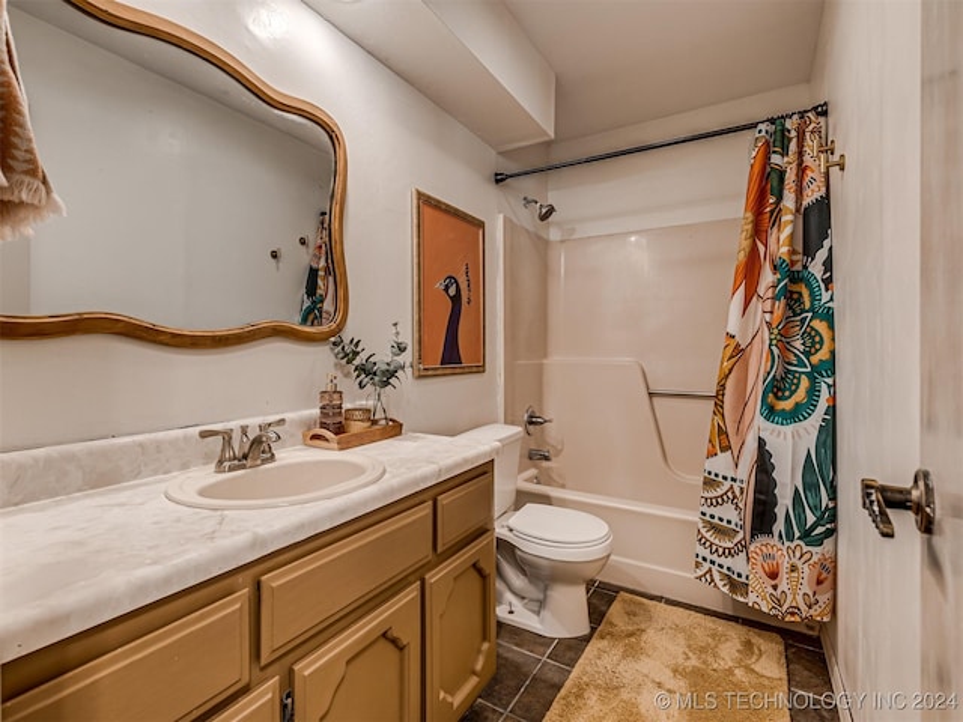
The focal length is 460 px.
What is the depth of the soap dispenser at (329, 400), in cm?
147.5
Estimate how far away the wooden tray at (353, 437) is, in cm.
142.8
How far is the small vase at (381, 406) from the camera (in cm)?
172.4
